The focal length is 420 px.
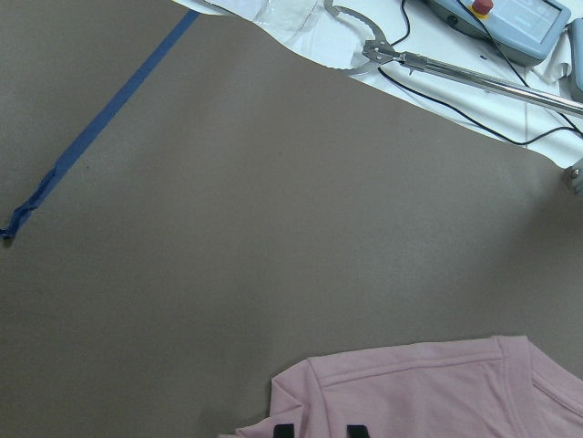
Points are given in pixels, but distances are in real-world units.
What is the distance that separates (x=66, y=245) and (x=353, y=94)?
10.08 inches

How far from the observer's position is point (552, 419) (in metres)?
0.260

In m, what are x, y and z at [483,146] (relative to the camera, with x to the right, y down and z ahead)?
(0.171, -0.067, 0.378)

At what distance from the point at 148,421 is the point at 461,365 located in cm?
18.5

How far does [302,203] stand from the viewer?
0.297 meters

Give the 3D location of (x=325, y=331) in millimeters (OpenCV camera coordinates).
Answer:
(20, 66, 254)

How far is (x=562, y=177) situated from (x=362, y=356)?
0.883ft

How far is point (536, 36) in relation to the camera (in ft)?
2.167

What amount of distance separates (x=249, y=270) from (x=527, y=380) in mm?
191

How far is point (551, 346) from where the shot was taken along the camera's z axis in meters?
0.288

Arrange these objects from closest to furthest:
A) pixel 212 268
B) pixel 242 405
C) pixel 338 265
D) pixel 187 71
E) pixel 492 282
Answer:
pixel 242 405
pixel 212 268
pixel 338 265
pixel 492 282
pixel 187 71

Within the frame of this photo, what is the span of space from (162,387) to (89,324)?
51 mm

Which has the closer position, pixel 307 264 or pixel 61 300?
pixel 61 300

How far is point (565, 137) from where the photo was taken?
1.967 feet

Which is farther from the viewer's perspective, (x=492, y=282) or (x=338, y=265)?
(x=492, y=282)

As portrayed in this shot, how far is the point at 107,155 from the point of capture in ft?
0.915

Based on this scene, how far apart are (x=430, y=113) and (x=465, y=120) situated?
0.211m

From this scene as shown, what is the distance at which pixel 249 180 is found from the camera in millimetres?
297

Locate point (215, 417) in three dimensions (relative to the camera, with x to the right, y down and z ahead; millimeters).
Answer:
(-39, 100, 216)

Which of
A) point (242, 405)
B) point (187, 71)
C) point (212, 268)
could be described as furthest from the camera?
point (187, 71)

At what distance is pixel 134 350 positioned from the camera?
0.730 ft

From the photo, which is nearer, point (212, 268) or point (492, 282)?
point (212, 268)

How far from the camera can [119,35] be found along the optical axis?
13.29 inches
